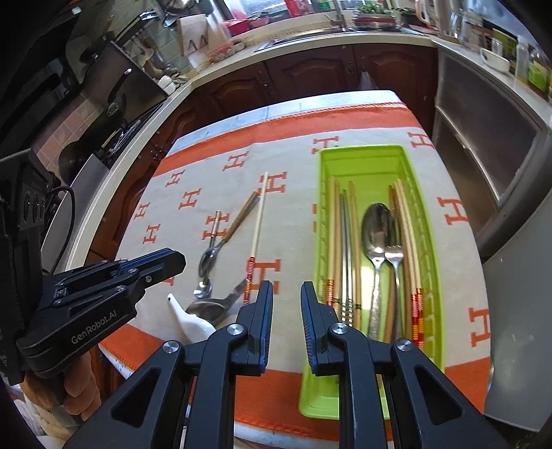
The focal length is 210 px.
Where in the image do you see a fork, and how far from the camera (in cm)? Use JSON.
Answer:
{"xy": [394, 256], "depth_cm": 20.3}

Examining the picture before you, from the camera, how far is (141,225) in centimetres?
39.9

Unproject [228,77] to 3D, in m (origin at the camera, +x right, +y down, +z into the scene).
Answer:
(-0.249, -0.693, 0.703)

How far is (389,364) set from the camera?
0.061m

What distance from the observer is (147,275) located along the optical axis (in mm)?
123

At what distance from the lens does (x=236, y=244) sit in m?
0.287

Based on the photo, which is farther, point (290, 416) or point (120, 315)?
point (290, 416)

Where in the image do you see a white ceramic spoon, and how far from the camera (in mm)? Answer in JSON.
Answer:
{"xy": [188, 319], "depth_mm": 234}

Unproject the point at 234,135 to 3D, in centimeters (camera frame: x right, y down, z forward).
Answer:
(-12.2, -24.0, 44.8)

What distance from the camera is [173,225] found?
0.356m

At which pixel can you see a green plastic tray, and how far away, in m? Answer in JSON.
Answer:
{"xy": [366, 159], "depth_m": 0.259}

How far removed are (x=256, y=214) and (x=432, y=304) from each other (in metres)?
0.249

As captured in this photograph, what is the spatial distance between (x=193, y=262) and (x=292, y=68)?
2.751ft

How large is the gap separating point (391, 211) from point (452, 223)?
0.088m

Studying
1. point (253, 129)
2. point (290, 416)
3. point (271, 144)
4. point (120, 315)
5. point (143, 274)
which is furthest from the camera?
point (253, 129)

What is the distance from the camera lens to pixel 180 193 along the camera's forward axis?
398 mm

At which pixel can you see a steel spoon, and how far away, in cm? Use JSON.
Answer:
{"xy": [378, 228], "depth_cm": 21.1}

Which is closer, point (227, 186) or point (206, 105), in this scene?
point (227, 186)

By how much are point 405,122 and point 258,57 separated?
678 millimetres

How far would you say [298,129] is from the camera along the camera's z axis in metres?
0.383

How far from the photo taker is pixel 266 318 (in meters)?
0.089
